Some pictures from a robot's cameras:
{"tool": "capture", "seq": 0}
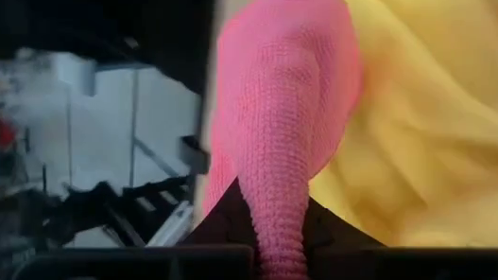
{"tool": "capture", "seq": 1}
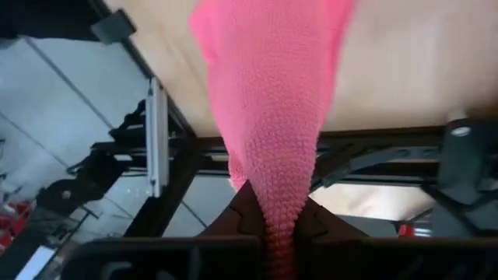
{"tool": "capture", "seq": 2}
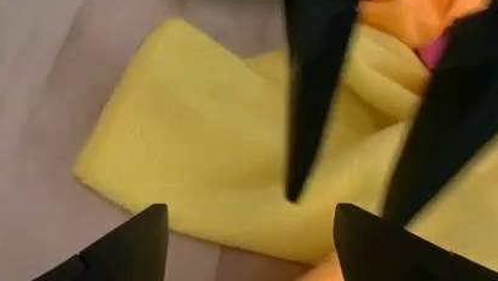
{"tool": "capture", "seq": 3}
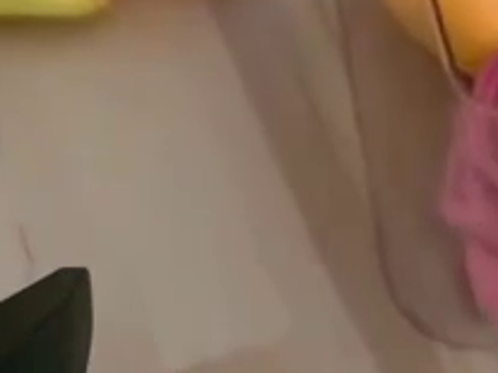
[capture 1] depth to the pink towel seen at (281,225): 71 millimeters
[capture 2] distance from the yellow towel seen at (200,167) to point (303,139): 69 millimeters
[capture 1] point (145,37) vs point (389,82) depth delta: 55 millimeters
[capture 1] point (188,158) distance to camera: 346 millimeters
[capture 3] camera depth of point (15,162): 280 millimeters
